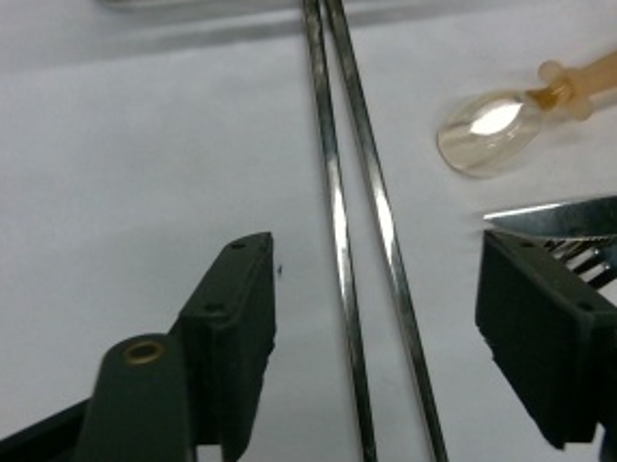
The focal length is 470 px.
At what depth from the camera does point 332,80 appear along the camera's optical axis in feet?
0.59

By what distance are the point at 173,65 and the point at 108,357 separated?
0.14 meters

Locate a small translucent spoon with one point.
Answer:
(532, 99)

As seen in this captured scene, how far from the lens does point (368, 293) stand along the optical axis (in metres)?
0.15

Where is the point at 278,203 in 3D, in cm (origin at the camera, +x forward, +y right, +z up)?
(16.0, -1.0, 0.9)

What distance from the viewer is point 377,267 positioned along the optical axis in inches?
6.06

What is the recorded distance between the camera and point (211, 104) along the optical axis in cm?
17.1

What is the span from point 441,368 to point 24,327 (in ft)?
0.41

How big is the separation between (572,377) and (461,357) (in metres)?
0.08

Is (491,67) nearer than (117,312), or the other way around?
(117,312)

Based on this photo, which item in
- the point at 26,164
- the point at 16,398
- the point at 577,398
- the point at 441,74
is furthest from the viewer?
the point at 441,74

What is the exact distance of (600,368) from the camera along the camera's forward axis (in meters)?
0.07

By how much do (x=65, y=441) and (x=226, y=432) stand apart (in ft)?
0.07

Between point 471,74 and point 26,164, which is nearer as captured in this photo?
point 26,164

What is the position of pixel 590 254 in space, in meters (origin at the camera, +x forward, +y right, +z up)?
(0.158, 0.100, -0.008)

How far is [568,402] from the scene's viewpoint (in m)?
0.07

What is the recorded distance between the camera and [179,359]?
0.07m

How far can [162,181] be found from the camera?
0.523 ft
